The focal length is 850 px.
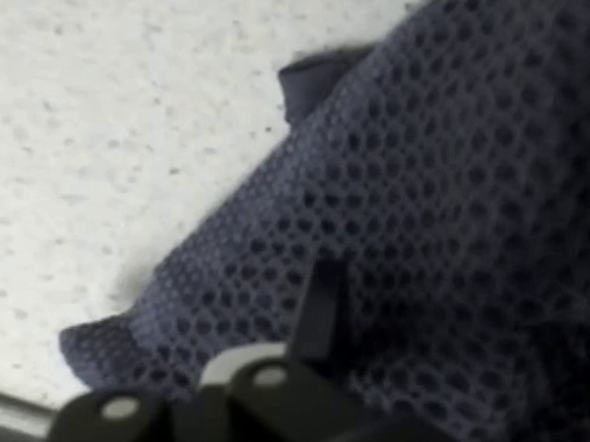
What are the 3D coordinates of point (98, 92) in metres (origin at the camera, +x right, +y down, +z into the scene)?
(-0.042, -0.028, 0.192)

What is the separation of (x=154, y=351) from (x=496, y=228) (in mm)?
90

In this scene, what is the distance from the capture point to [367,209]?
160mm

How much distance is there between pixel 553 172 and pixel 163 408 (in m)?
0.067

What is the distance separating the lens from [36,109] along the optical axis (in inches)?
7.68

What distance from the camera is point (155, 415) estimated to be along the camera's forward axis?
109 millimetres

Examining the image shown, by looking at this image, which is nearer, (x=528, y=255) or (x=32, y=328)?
(x=528, y=255)

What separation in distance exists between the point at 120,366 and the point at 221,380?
0.252 ft

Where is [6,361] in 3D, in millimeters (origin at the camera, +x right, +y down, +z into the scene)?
(-74, 37, 238)

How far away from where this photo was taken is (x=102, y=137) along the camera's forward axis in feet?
0.653

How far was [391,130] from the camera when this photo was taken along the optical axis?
15.6 centimetres

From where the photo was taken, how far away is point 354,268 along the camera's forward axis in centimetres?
16.1

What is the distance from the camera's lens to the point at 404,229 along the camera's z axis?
0.501ft

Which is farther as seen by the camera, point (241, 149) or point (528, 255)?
point (241, 149)

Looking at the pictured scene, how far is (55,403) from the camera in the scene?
0.247 m

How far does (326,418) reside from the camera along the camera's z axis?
104mm

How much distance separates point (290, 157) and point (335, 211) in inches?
0.81

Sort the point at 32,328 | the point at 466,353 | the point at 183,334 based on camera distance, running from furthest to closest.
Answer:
the point at 32,328, the point at 183,334, the point at 466,353

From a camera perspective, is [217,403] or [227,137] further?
[227,137]

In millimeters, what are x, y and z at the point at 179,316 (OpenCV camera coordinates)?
(-24, 20, 187)

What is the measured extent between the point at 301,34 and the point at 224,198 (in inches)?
1.81

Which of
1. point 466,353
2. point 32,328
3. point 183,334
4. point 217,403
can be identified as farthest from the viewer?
point 32,328

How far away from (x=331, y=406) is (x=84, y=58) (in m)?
0.111
